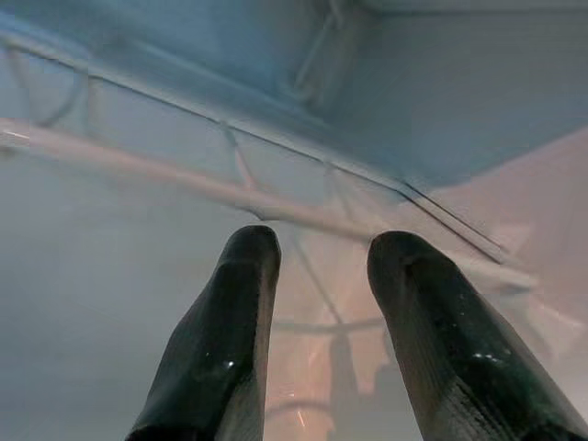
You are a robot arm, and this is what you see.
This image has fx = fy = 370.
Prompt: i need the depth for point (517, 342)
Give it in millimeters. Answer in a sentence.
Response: The estimated depth of point (517, 342) from the camera is 61 millimeters.

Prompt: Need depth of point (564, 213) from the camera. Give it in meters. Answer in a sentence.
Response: From the lens, point (564, 213) is about 0.139 meters away.

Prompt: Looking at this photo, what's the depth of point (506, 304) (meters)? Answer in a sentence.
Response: From the lens, point (506, 304) is about 0.147 meters away.

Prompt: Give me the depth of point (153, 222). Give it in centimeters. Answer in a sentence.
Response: From the viewpoint of this photo, point (153, 222) is 18.0 centimeters away.

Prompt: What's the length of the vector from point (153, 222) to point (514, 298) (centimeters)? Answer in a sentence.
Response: The 3D distance between point (153, 222) and point (514, 298) comes to 16.1 centimeters.

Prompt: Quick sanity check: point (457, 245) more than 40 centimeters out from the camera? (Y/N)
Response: N

